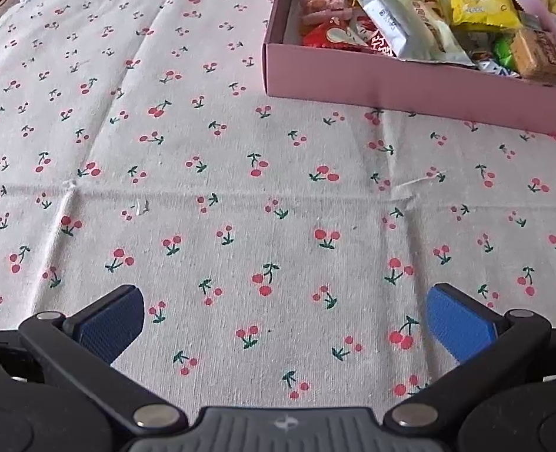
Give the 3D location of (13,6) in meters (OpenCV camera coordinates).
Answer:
(-0.318, -0.252, 0.403)

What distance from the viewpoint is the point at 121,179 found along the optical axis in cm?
25.9

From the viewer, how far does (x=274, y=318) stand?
0.213 meters

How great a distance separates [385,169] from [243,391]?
0.508 feet

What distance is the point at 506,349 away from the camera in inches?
3.07

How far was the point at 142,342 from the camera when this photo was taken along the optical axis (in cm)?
20.7

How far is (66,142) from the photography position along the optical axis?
0.909 ft

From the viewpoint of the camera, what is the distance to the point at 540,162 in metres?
0.270

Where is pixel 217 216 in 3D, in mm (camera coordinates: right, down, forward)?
(-34, -5, 245)

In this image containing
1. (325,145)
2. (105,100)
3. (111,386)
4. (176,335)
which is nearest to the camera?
(111,386)

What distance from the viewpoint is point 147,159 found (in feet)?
0.877

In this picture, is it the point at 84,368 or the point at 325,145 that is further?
the point at 325,145

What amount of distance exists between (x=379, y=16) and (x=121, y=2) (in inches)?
10.40

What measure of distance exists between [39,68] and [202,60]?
0.495ft

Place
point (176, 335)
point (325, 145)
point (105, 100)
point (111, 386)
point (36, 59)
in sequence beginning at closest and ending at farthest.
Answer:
point (111, 386), point (176, 335), point (325, 145), point (105, 100), point (36, 59)

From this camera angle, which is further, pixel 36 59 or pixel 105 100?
pixel 36 59

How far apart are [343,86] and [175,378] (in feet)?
0.677

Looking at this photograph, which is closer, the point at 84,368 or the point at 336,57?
the point at 84,368

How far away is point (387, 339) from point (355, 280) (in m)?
0.036

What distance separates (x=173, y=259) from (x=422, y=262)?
135 mm

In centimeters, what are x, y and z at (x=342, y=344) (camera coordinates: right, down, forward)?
(3.1, 5.7, 20.5)

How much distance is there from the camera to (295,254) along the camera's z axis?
0.232m

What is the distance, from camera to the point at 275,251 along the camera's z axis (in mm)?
233
